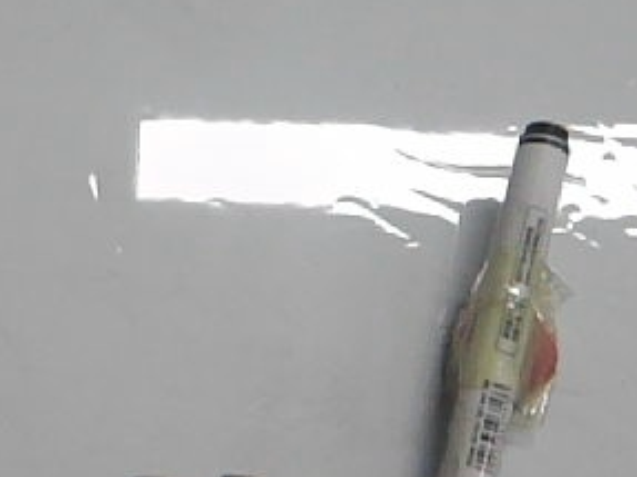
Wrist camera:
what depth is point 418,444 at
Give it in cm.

About 31.7 cm

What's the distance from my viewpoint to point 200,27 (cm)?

About 35.3 cm

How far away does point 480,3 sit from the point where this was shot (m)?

About 0.380 m

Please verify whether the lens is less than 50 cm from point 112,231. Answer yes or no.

Yes

